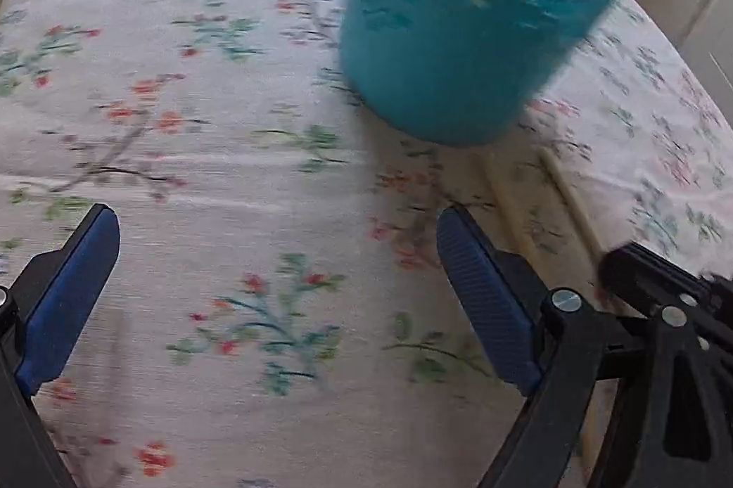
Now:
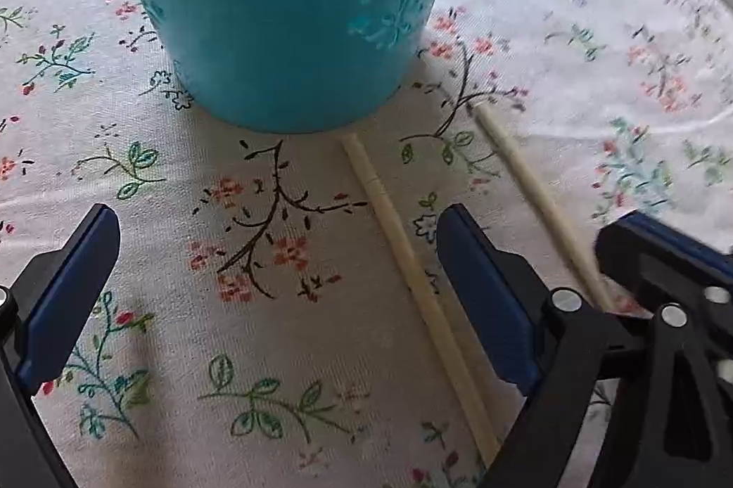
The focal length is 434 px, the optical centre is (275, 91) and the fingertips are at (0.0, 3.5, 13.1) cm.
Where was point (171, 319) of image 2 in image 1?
[359, 281]
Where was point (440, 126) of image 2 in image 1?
[538, 159]
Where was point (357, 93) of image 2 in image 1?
[495, 123]
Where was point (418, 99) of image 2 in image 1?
[521, 136]
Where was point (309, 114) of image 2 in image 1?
[460, 132]
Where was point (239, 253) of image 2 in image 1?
[410, 230]
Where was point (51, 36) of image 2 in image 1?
[209, 8]
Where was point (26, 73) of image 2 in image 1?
[184, 36]
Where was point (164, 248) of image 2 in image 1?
[349, 219]
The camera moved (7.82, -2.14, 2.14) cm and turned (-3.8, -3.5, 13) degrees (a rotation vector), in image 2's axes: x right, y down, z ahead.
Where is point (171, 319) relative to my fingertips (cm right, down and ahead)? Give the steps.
In image 1: (359, 281)
Lens distortion: too large to triangulate
Depth ≈ 11.2 cm
Right of the camera ≈ -3.0 cm
Down from the camera ≈ 6.7 cm
Offset = (right, down, depth) - fingertips = (-3.0, 6.7, 11.2) - (0.0, 3.5, 13.1) = (-3.0, 3.2, -1.9) cm
Would the fingertips close on that exact spot? no
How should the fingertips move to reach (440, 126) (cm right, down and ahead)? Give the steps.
In image 1: (538, 159)
Lens distortion: too large to triangulate
Depth ≈ 14.7 cm
Right of the camera ≈ 5.9 cm
Down from the camera ≈ 1.3 cm
Offset = (right, down, depth) - fingertips = (5.9, 1.3, 14.7) - (0.0, 3.5, 13.1) = (5.9, -2.2, 1.6) cm
Would the fingertips close on that exact spot? no
